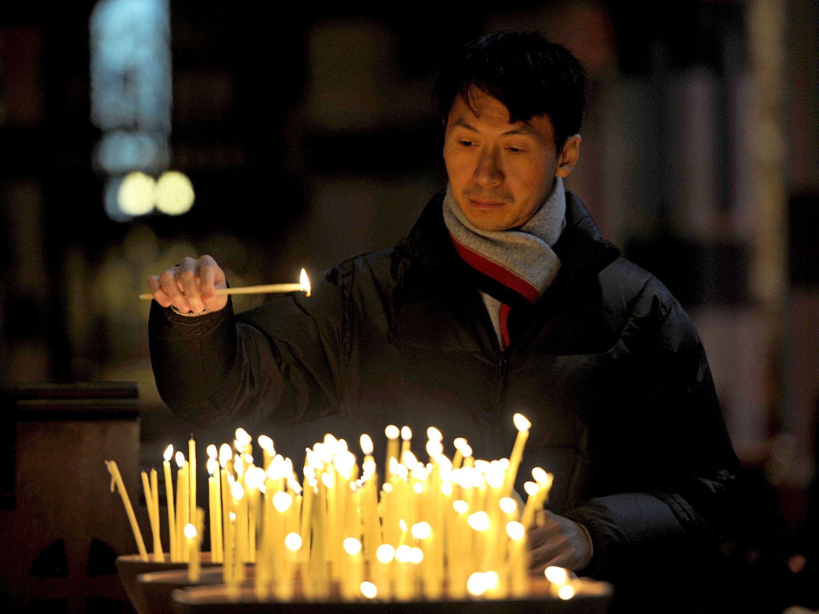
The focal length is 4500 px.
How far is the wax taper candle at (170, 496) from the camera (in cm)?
523.9
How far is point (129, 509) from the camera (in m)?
5.239
